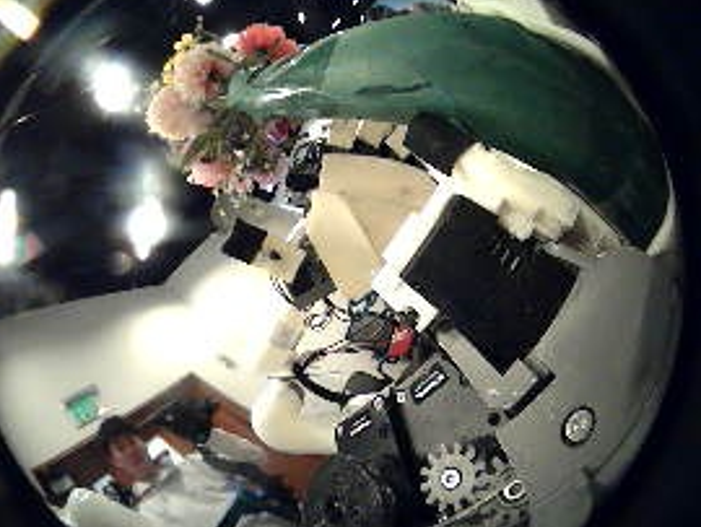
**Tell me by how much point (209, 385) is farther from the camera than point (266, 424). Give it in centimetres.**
Measured from the camera, point (209, 385) sits behind point (266, 424) by 88.3 cm.

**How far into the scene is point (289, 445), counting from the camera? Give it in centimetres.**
Judging by eye, point (289, 445) is 24.1 cm from the camera.

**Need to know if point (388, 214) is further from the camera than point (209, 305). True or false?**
False.

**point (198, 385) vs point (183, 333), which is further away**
In this photo, of point (198, 385) and point (183, 333), the more distant one is point (183, 333).

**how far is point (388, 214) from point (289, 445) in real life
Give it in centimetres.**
Straight-line distance, point (289, 445) to point (388, 214): 37.9 cm.

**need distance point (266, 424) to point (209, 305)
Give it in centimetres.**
The estimated distance from point (209, 305) to point (266, 424) is 219.6 cm.

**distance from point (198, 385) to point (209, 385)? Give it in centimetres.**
Measured point to point, point (198, 385) and point (209, 385) are 8.6 cm apart.

